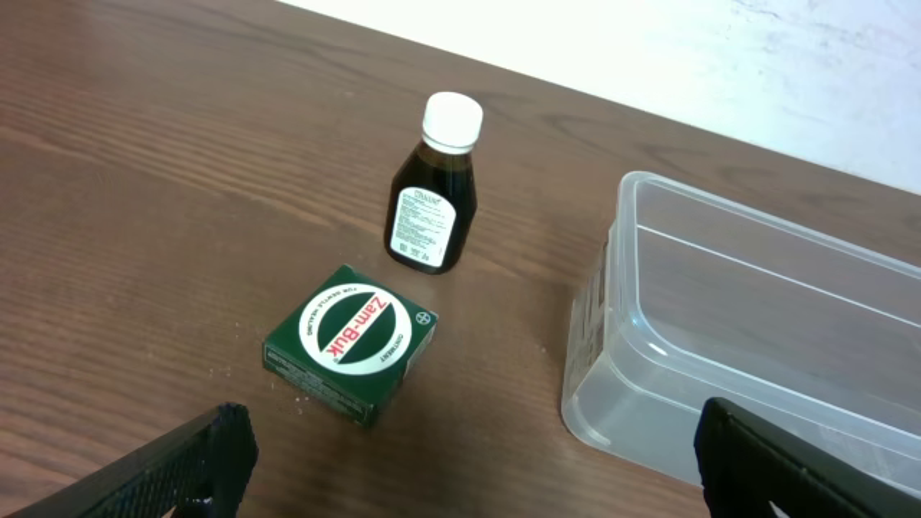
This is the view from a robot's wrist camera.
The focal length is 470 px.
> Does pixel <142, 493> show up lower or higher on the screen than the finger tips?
Lower
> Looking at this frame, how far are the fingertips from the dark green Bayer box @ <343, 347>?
14.7 cm
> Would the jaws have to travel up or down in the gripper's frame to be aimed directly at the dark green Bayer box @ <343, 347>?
Down
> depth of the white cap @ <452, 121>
24.1 cm
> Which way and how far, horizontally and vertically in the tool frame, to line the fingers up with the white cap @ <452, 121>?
Left 0.6 cm, up 3.0 cm
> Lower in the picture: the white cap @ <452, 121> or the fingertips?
The fingertips
